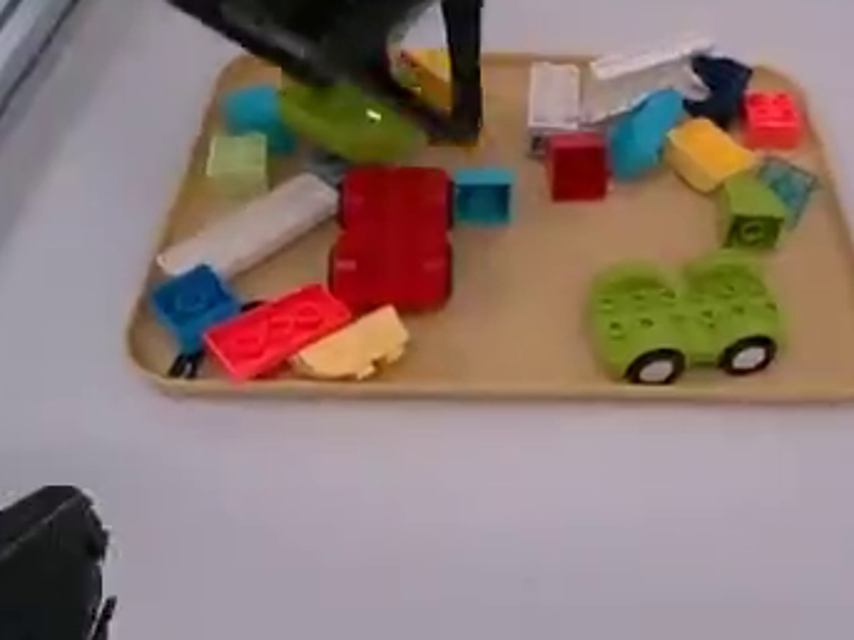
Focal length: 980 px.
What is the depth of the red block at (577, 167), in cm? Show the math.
Actual size ≈ 3.8 cm
Edge pixels: (574, 132), (581, 197)
Size in the image = sqrt((581 - 574)^2 + (197 - 132)^2) = 65 px
Distance from the camera = focal length * actual size / size in the image = 980 * 3.8 / 65 = 57.3 cm
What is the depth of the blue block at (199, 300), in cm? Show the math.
Actual size ≈ 3.2 cm
Edge pixels: (168, 324), (223, 283)
Size in the image = sqrt((223 - 168)^2 + (324 - 283)^2) = 69 px
Distance from the camera = focal length * actual size / size in the image = 980 * 3.2 / 69 = 45.4 cm
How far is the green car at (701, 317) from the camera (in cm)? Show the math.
Actual size ≈ 9.4 cm
Edge pixels: (592, 330), (777, 309)
Size in the image = sqrt((777 - 592)^2 + (330 - 309)^2) = 186 px
Distance from the camera = focal length * actual size / size in the image = 980 * 9.4 / 186 = 49.5 cm
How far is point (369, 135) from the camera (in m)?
0.55
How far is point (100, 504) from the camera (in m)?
0.42
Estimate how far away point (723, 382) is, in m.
0.48
